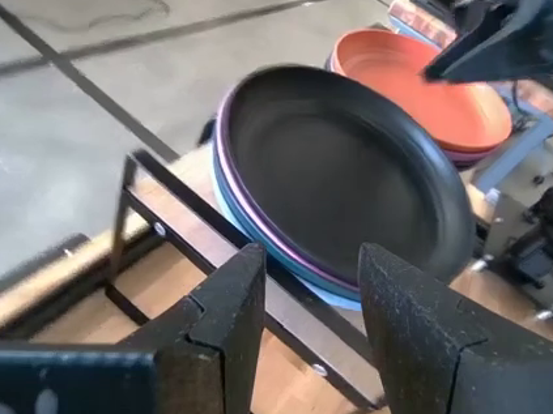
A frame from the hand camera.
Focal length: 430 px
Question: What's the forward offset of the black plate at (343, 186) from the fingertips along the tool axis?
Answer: 19.1 centimeters

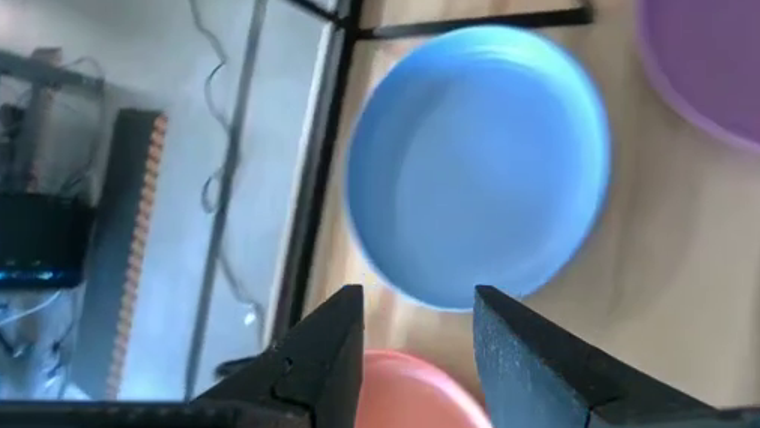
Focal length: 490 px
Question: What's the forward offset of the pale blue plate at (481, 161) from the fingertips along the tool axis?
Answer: 25.4 centimeters

